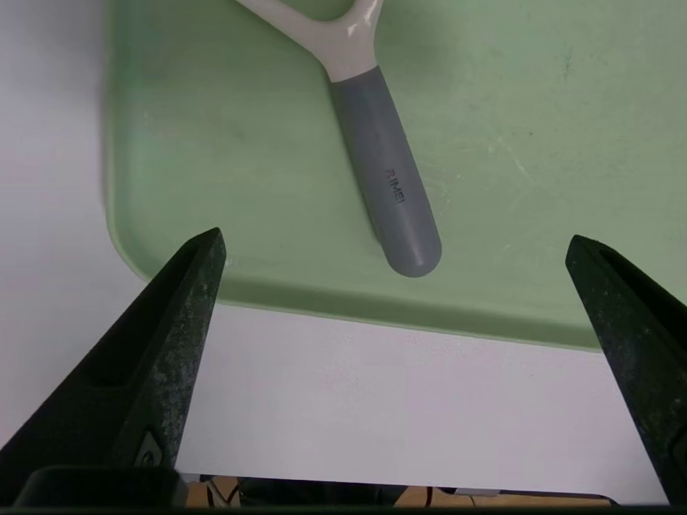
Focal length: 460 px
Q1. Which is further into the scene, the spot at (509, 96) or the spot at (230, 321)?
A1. The spot at (230, 321)

